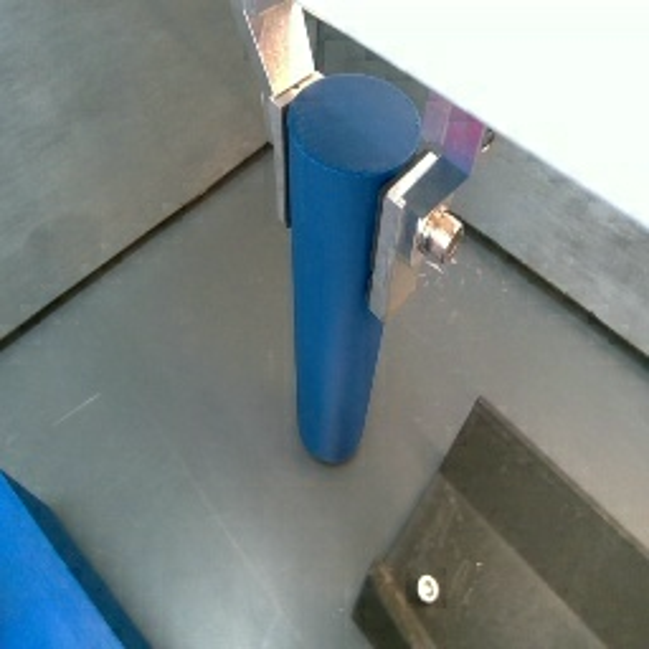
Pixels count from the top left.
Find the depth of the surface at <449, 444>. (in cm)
It's roughly 24.3 cm from the lens.
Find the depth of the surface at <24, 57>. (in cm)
It's roughly 26.6 cm from the lens.
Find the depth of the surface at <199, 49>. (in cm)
It's roughly 32.9 cm from the lens.
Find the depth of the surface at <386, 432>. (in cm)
It's roughly 24.7 cm from the lens.
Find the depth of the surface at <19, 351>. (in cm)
It's roughly 26.9 cm from the lens.
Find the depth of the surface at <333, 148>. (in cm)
It's roughly 12.2 cm from the lens.
